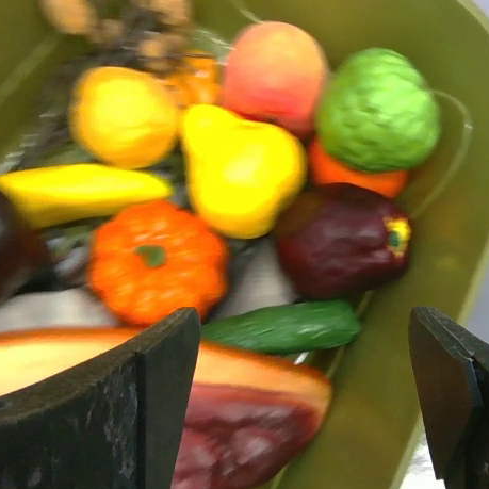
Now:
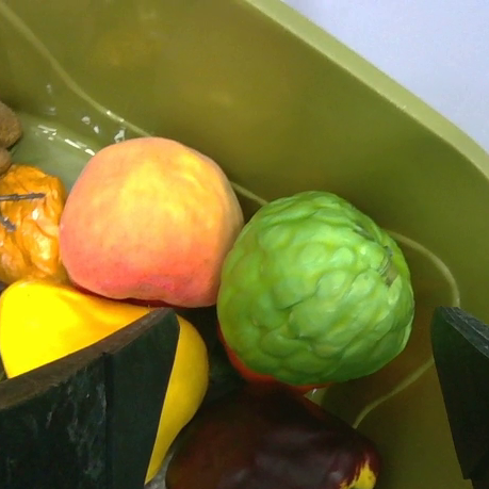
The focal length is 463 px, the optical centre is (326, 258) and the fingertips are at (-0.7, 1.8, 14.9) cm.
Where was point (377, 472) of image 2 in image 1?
[409, 230]
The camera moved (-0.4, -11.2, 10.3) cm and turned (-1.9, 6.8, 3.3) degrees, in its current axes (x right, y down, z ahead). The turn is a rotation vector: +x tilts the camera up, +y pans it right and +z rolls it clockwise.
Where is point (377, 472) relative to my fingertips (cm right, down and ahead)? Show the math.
In image 1: (409, 230)
Lens distortion: small
Corrected for the turn = (409, 230) rotated by (1.9, -6.8, -3.3) degrees = (351, 212)
Disparity in y = 212 - 472 = -260 px
Pixels from centre = 212 - 258 = -46 px
Depth = (focal length * move down - pixels from centre * move ahead) / disparity = (463 * (-11.2) - (-46) * 10.3) / (-260) = (-5185.6 - (-473.8)) / (-260) = -4711.8 / (-260) = 18.1 cm
Right of the camera = (x - centre x) * depth / focal length = (377 - 326) * 18.1 / 463 = 2.0 cm
Down from the camera = (y - centre y) * depth / focal length = (472 - 258) * 18.1 / 463 = 8.4 cm
From the fingertips = (right, down, depth) - fingertips = (2.0, 8.4, 18.1) - (-0.7, 1.8, 14.9) = (2.7, 6.6, 3.2) cm
Between the fingers? no
